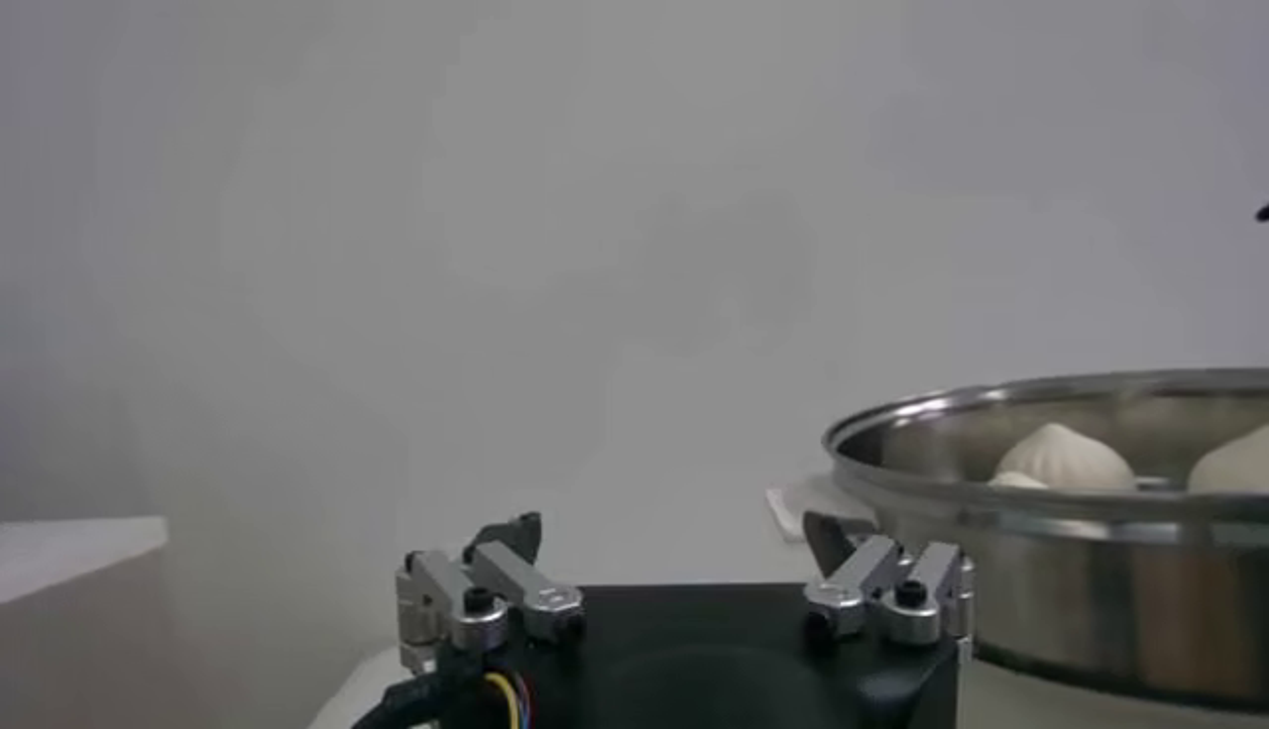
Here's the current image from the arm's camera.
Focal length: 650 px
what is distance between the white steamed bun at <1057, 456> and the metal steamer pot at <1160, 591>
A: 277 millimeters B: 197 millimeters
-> B: 197 millimeters
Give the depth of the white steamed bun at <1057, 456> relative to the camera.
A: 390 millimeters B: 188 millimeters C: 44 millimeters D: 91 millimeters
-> A: 390 millimeters
